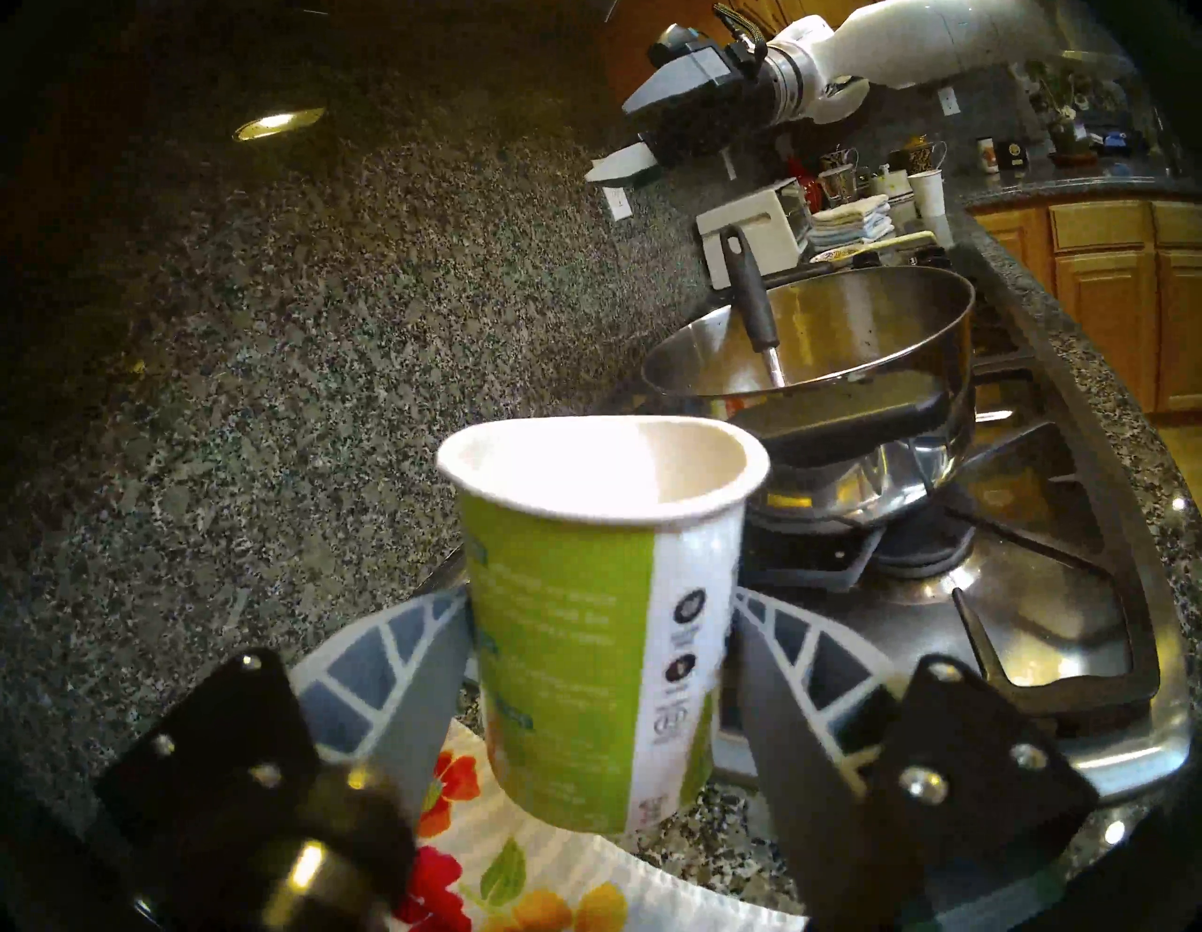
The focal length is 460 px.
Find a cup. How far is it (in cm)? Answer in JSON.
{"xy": [584, 618], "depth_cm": 8.1}
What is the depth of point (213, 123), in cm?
30.1
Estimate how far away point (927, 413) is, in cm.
14.2
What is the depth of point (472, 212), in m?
0.54
